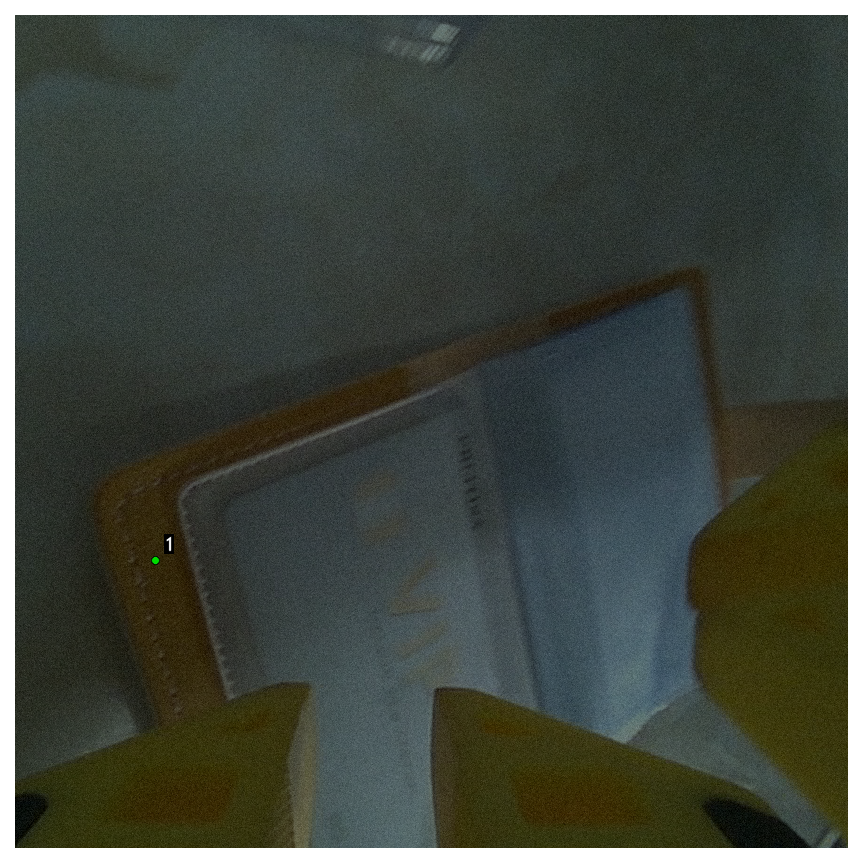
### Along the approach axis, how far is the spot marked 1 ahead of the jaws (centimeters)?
about 1.7 cm

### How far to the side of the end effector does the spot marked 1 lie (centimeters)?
3.1 cm to the left

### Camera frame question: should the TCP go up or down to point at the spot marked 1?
up

